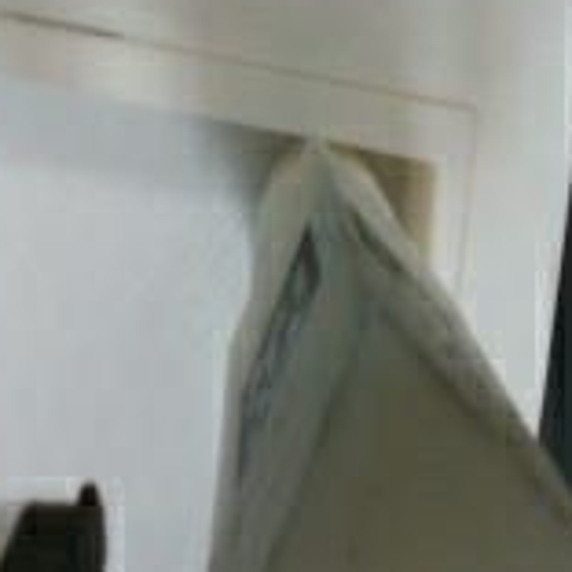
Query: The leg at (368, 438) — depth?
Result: 0.052 m
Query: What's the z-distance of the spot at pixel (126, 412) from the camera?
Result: 0.146 m
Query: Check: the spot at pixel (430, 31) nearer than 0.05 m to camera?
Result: no
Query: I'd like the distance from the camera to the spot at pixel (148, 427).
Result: 0.147 m
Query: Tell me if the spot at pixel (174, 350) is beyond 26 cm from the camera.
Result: no
